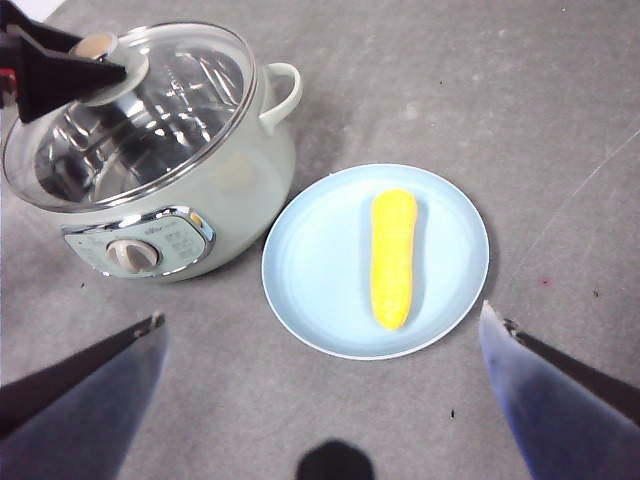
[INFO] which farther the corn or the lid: the lid
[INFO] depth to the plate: 423 mm
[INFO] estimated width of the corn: 34 mm
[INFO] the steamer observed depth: 371 mm
